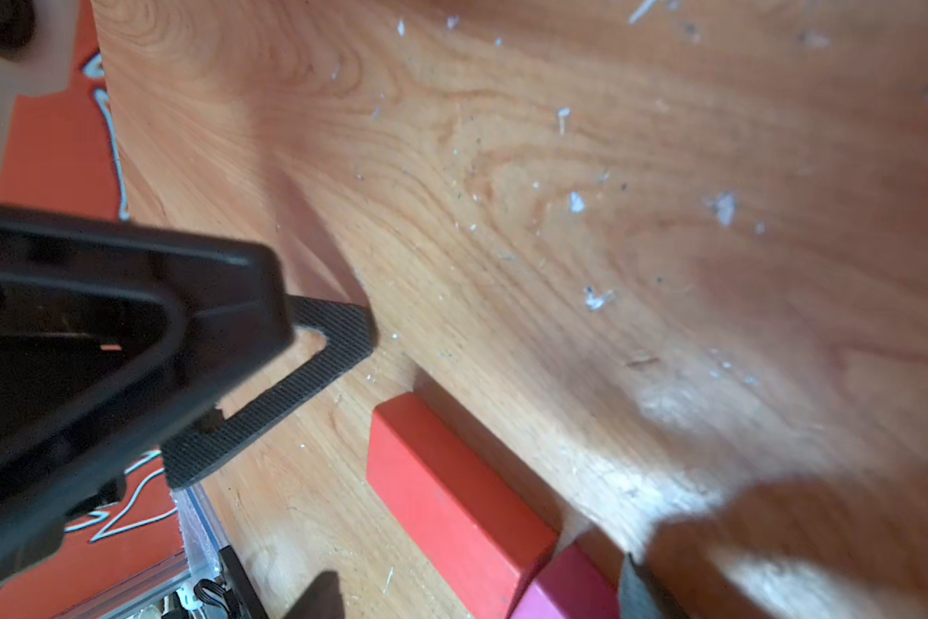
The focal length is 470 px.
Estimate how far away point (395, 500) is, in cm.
14.0
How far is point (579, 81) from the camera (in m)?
0.088
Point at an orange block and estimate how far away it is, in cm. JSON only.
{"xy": [484, 539], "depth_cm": 11.2}
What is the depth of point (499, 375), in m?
0.122
